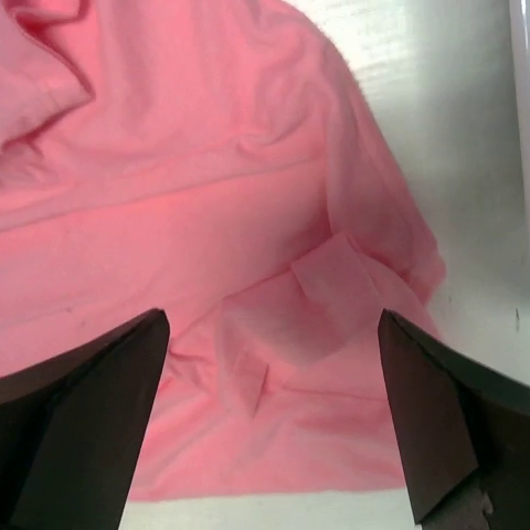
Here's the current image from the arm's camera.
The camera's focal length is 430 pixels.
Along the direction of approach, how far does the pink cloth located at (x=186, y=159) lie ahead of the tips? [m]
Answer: 0.118 metres.
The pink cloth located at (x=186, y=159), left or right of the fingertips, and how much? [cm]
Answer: Left 5.3 centimetres.
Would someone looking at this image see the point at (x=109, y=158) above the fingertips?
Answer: Yes.
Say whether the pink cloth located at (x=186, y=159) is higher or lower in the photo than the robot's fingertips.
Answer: Higher.
